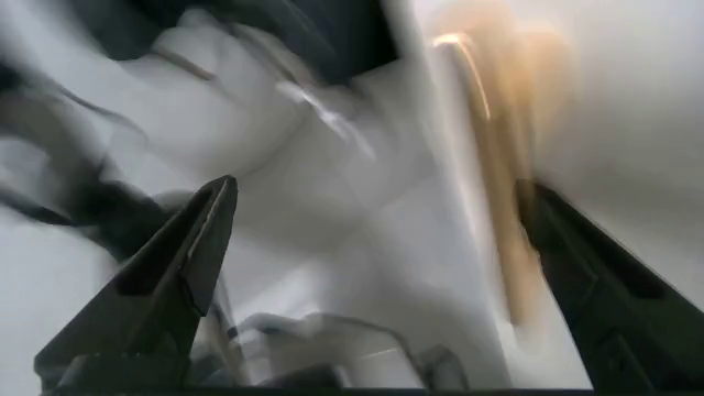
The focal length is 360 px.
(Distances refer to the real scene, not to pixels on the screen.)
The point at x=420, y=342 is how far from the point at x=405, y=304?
approximately 8.9 centimeters
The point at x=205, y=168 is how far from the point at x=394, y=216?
approximately 46.7 centimeters
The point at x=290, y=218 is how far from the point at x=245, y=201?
approximately 11.3 centimeters
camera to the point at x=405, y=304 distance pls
approximately 78.3 centimeters
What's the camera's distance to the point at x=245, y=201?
approximately 72.9 centimeters
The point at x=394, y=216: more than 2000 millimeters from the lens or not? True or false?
false
